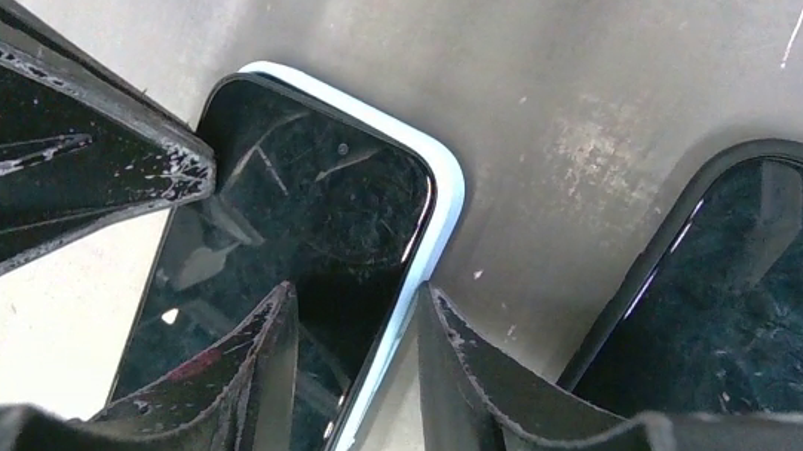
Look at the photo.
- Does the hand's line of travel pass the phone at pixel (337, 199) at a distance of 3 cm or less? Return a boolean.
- True
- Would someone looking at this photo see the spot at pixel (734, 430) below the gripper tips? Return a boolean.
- True.
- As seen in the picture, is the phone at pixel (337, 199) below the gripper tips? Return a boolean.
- False.
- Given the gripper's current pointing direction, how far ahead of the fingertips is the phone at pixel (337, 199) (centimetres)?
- 1.8 cm along the approach axis.
